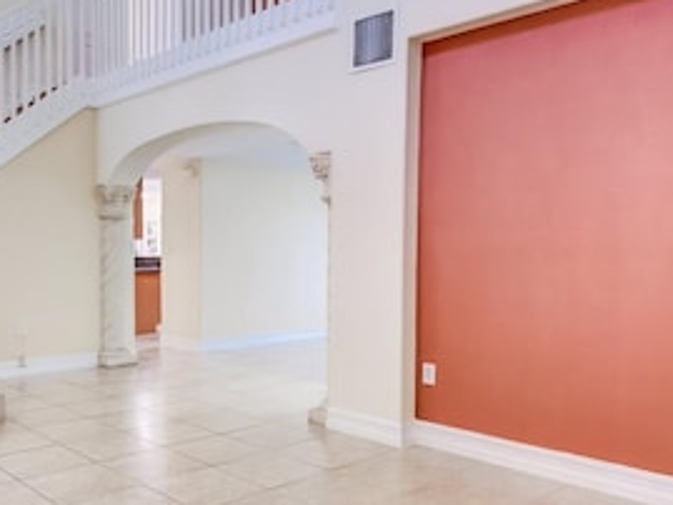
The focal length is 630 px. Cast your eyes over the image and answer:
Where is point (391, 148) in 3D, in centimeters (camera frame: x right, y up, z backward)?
(27, 59, -379)

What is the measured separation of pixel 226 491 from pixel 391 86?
7.85ft

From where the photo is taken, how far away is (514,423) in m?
3.57

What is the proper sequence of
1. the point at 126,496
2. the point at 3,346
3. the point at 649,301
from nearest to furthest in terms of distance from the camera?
the point at 126,496 → the point at 649,301 → the point at 3,346

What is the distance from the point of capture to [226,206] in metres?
7.16

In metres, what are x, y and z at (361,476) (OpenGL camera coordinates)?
(0.09, -1.13, -3.24)

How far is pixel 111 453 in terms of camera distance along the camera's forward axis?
3.30m

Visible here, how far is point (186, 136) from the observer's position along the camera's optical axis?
5.27 m

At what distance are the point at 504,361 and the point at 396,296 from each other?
651mm

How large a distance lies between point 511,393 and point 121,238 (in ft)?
12.6

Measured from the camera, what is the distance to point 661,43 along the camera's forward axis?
3.22 metres

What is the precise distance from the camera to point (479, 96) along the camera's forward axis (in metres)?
3.70

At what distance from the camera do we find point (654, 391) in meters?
3.20

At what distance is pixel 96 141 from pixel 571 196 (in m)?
4.22

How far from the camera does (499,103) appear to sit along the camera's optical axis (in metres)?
3.64

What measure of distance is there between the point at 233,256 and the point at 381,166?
3748mm

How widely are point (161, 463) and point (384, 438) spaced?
1313 mm

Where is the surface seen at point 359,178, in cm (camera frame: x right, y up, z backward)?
(9, 43, -391)

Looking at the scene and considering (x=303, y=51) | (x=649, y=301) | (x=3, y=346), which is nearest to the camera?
(x=649, y=301)

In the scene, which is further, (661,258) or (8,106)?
(8,106)

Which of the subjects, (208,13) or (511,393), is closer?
(511,393)

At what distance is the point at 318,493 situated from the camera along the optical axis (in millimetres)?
2963
